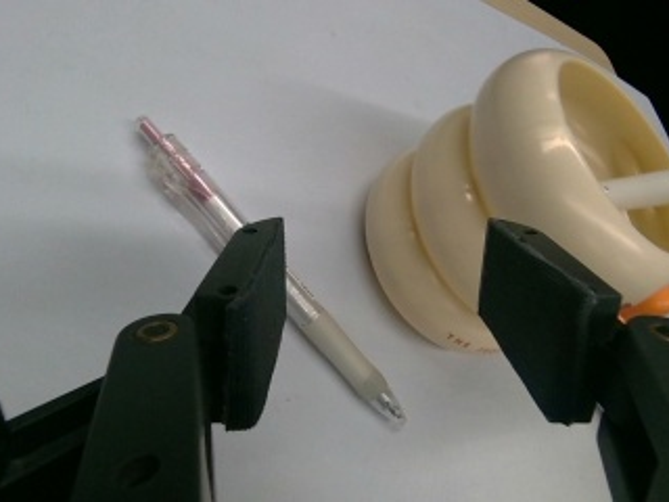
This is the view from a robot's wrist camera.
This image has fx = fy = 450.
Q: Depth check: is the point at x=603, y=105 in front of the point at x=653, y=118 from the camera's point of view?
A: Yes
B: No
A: A
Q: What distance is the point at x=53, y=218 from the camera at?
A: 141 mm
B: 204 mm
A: A
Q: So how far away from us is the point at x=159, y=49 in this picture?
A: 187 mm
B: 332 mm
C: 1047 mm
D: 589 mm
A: A
